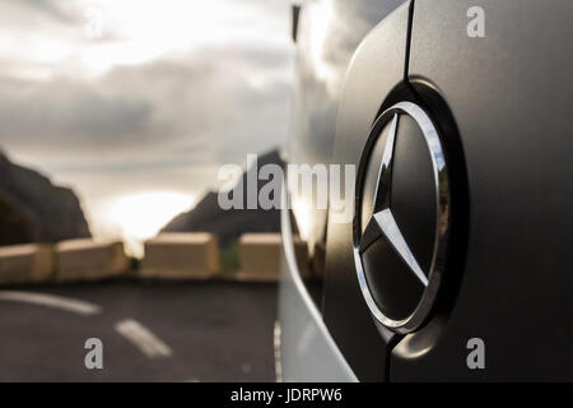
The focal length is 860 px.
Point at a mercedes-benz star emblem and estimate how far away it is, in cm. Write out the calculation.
Location: (391, 227)
Edge pixels: (399, 332), (401, 102)
Apparent size = √((401 - 399)² + (332 - 102)²) = 230 px
Physical size ≈ 16.8 cm
Distance = focal length × physical size / apparent size = 860 × 16.8 / 230 = 62.8 cm
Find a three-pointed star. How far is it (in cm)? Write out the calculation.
Location: (385, 212)
Edge pixels: (394, 115), (423, 284)
Apparent size = √((423 - 394)² + (284 - 115)²) = 171 px
Physical size ≈ 12.8 cm
Distance = focal length × physical size / apparent size = 860 × 12.8 / 171 = 64.4 cm
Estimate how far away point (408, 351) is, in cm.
62.3
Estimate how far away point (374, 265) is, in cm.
64.6
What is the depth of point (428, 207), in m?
0.611
